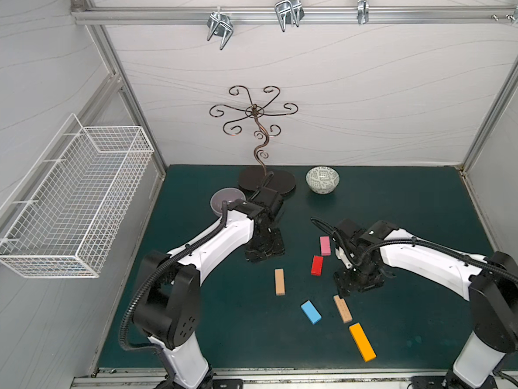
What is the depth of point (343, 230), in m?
0.718
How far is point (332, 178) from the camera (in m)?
1.172
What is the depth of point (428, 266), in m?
0.543
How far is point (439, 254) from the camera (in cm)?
54.7
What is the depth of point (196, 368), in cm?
61.6
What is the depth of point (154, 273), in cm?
44.4
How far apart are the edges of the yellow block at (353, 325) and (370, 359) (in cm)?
9.0
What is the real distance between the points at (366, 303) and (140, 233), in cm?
79.2
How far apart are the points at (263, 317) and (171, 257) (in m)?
0.460
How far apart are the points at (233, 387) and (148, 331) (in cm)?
36.8
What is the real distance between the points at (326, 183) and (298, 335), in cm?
54.2
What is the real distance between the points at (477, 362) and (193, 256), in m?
0.540
